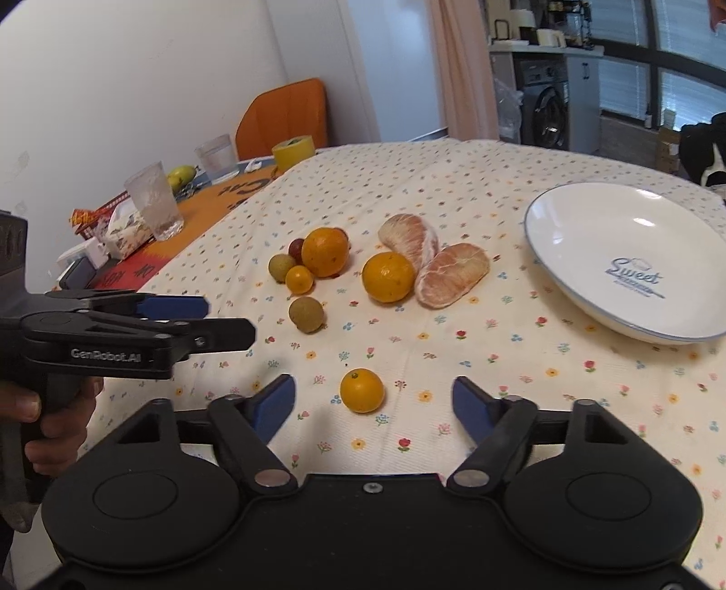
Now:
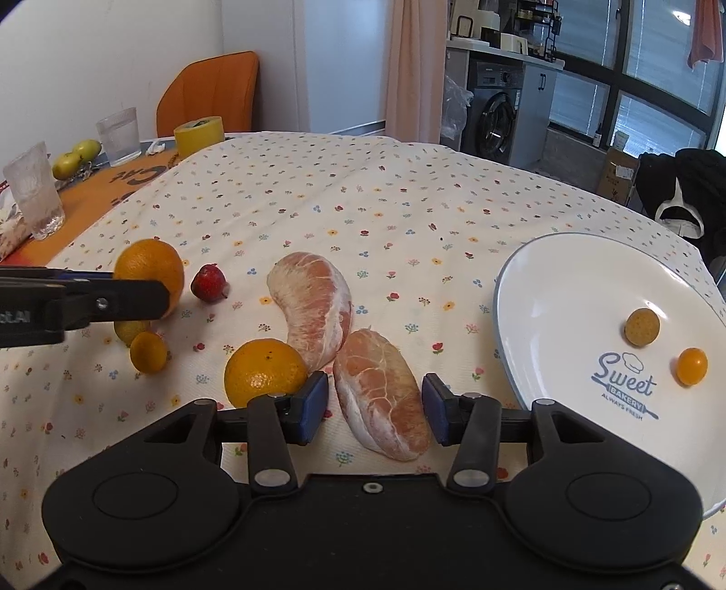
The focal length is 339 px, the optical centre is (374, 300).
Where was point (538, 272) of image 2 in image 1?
[560, 207]
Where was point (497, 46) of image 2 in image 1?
[536, 43]
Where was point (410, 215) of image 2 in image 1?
[473, 189]
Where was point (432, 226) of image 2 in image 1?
[489, 194]
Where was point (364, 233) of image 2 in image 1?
[441, 203]
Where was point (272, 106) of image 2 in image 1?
[343, 124]
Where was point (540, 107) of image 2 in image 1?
[589, 96]
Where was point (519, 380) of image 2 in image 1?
[542, 256]
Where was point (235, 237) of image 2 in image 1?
[348, 214]
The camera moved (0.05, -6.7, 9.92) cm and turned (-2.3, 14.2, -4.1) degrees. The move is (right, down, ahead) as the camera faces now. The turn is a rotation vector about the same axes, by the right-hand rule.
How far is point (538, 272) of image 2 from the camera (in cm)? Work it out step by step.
In image 1: (560, 207)
Lens distortion: too large to triangulate
Depth by eye ~ 19.5 cm
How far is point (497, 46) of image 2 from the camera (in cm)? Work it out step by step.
In image 1: (536, 43)
Lens distortion: too large to triangulate
Depth by eye ~ 135.3 cm
